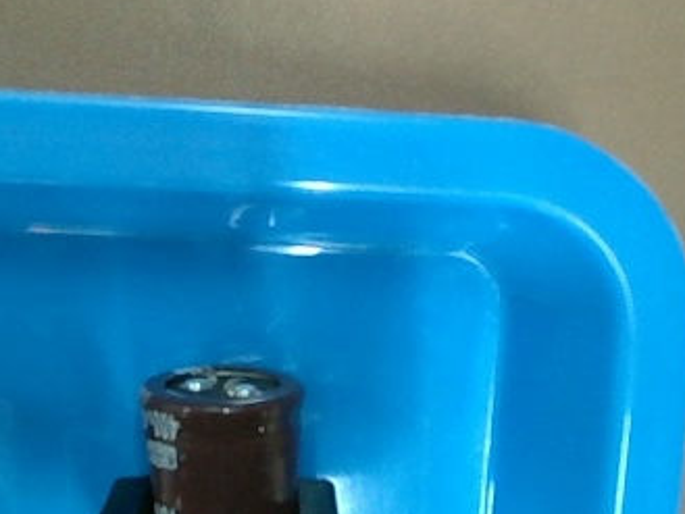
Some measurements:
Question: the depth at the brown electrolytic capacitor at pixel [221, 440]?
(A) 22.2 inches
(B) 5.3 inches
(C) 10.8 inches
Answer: B

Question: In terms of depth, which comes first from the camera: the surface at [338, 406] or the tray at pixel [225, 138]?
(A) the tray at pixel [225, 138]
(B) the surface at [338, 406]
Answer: A

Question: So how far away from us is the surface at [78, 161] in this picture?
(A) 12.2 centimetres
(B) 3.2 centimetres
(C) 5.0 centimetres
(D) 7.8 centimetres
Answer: A

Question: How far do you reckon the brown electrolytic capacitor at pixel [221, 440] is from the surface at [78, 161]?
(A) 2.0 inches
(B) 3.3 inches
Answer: A

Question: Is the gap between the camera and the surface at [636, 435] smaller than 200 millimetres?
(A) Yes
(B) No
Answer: A

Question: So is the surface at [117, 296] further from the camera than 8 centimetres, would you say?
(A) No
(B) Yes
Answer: B

